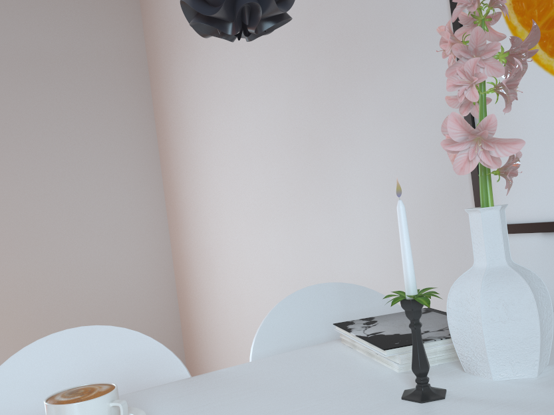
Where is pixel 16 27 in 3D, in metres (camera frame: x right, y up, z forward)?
(-1.34, 0.92, 3.04)

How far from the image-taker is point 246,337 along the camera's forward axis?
2584mm

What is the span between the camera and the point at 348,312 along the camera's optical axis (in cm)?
133

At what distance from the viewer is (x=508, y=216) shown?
4.23ft

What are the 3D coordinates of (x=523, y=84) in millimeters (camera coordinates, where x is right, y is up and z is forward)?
(510, 254, 1223)

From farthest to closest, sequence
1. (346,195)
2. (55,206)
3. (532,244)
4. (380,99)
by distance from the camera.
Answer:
(55,206) > (346,195) > (380,99) > (532,244)

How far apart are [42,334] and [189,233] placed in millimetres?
905

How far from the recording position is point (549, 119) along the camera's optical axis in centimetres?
118

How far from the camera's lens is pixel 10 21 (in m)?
3.03

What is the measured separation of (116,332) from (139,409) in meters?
0.33

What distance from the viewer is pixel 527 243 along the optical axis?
1.27 meters

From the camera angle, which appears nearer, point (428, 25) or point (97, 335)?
point (97, 335)

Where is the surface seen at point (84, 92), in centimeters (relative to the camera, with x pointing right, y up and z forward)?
(-104, 62, 319)

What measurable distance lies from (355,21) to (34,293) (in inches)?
85.7

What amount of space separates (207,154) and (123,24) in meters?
1.10

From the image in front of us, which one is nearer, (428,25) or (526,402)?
(526,402)

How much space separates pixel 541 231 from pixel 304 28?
3.47 ft

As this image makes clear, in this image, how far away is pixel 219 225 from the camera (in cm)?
271

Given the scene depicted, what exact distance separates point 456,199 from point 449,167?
0.26 ft

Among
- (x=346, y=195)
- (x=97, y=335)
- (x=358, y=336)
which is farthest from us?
(x=346, y=195)

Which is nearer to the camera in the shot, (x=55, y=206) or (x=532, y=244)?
(x=532, y=244)

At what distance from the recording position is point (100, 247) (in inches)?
125

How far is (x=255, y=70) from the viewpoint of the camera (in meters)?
2.25
